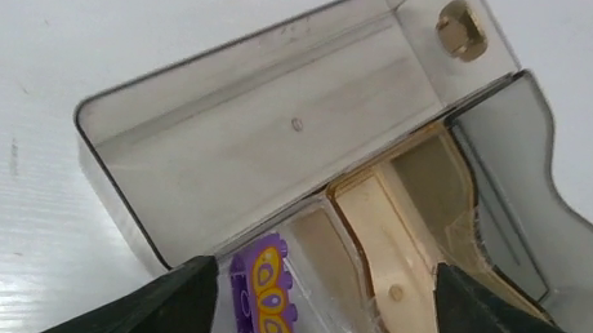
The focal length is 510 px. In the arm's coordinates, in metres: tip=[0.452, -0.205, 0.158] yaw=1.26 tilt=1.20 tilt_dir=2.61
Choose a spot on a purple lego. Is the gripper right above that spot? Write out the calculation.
Purple lego: at (261, 280)
Where the gripper would land: (212, 305)
Offset right in the image: about 0.013 m
Offset up in the image: about 0.011 m
Image right, in the arm's axes = (cos(yaw), sin(yaw)) = (cos(1.26), sin(1.26)) = (0.306, 0.952)
Image up, in the arm's axes = (-sin(yaw), cos(yaw)) = (-0.952, 0.306)
Move = offset right * image right + offset up * image up = 0.013 * (0.306, 0.952) + 0.011 * (-0.952, 0.306) = (-0.006, 0.016) m
Target = tip + move = (0.452, -0.205) + (-0.006, 0.016) = (0.446, -0.189) m
Length of the move = sqrt((-0.006)^2 + 0.016^2) = 0.017 m
Lined up (within 0.02 m)? 0.017 < 0.02, so yes
